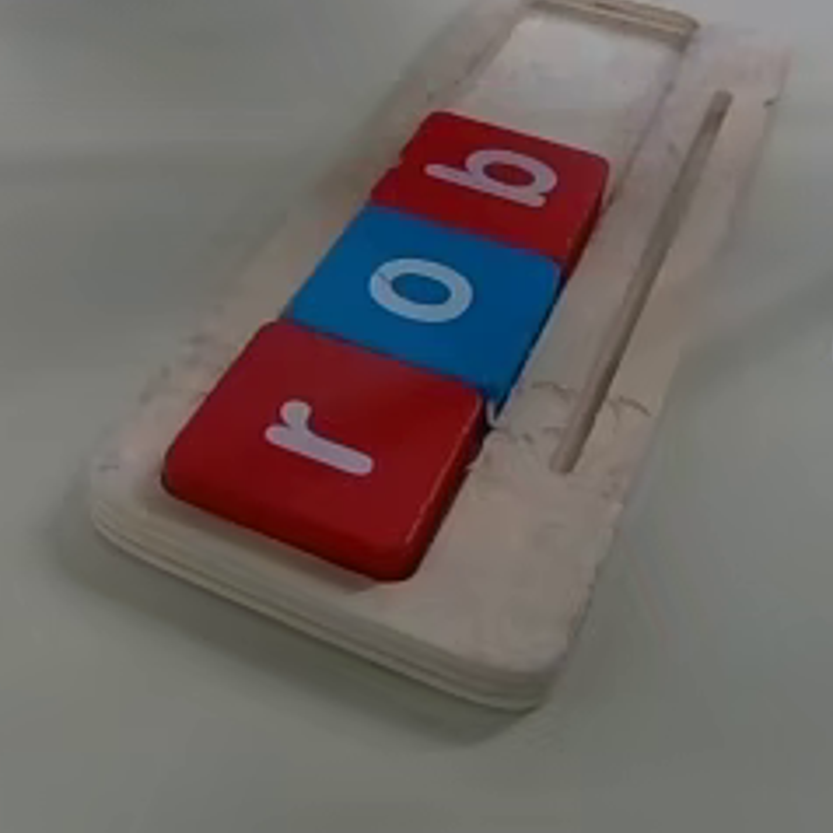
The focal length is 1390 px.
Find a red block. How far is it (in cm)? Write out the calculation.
Position in the image: (323, 442)
Endpoints: (210, 396), (449, 496)
Size in pixels = √((449 − 210)² + (496 − 396)²) = 259 px
Physical size ≈ 3.5 cm
Distance from the camera = focal length × physical size ÷ size in pixels = 1390 × 3.5 ÷ 259 = 18.8 cm
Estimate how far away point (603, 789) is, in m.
0.156
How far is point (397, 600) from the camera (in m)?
0.167
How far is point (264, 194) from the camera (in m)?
0.248
